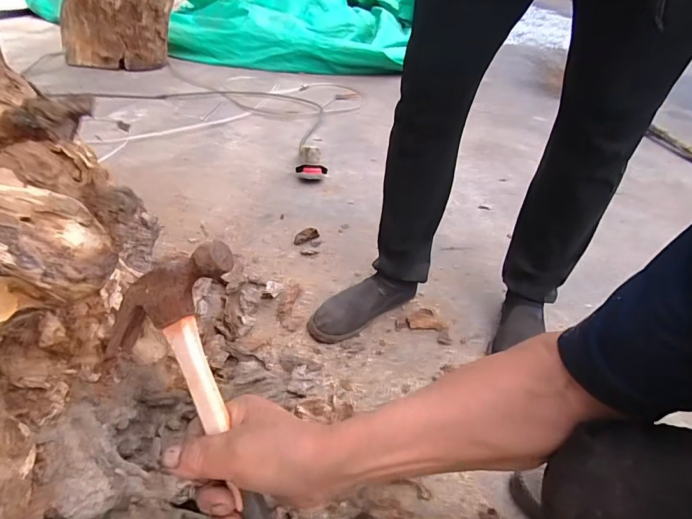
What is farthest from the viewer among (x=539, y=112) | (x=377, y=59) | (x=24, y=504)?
(x=377, y=59)

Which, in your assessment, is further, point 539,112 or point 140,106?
point 539,112

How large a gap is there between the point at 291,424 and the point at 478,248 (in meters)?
0.94

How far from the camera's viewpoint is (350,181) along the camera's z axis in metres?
1.45

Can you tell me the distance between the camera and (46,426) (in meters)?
0.28

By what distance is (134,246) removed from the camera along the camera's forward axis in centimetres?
48.7

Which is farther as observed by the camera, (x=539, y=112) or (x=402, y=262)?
(x=539, y=112)

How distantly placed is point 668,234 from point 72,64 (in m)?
2.84

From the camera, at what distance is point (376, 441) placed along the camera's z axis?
1.067 ft

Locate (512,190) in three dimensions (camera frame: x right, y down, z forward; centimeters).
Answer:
(59.4, -24.4, 146.8)

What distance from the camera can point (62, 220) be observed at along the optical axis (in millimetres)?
230

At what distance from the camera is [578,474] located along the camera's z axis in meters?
0.29

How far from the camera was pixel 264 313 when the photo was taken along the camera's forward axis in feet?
2.86

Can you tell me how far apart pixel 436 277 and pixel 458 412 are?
708 millimetres

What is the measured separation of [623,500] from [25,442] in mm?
380

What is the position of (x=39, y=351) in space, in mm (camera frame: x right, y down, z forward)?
(-225, 67, 302)

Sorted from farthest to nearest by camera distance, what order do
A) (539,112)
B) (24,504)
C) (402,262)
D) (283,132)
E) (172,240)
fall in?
(539,112) > (283,132) > (172,240) > (402,262) > (24,504)

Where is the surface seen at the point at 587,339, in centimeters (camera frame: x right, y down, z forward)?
(18.1, 6.0, 30.8)

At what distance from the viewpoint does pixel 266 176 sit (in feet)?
4.63

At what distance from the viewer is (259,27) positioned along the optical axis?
2.56 m

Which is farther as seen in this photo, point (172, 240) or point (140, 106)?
point (140, 106)

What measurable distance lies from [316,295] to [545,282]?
481mm

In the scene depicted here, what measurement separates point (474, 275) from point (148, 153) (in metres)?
1.19
